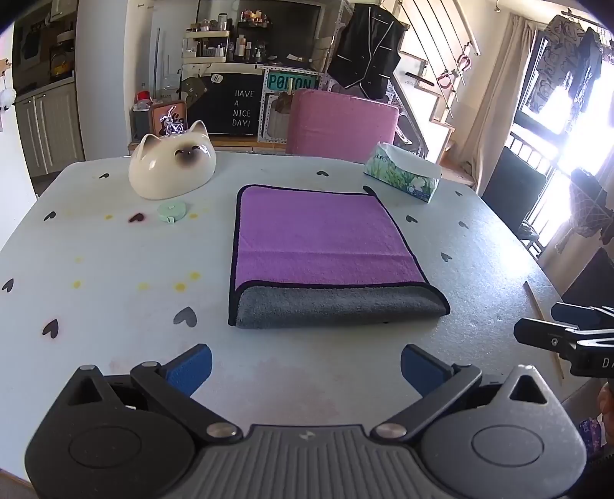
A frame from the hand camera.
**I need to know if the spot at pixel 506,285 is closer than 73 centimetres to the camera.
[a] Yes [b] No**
[a]

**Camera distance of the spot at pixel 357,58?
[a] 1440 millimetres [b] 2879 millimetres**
[a]

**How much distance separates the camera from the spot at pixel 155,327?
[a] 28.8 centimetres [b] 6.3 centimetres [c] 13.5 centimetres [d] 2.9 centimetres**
[a]

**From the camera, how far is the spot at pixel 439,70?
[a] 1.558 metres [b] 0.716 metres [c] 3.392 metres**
[a]

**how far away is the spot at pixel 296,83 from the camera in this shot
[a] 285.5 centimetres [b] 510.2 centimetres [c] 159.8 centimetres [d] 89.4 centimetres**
[c]

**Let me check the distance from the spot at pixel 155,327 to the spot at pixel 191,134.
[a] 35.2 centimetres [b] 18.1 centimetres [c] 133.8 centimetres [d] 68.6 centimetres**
[a]

